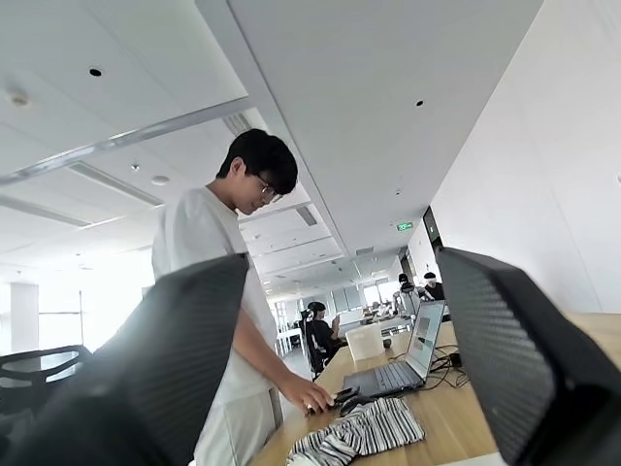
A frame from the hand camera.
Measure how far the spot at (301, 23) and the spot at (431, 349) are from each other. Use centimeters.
131
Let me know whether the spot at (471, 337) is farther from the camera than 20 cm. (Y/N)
N
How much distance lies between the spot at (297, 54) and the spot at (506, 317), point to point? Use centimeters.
155
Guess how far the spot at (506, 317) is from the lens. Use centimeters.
6
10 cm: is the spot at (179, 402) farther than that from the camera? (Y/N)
N
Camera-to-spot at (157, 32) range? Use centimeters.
115
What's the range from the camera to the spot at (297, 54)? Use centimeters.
133
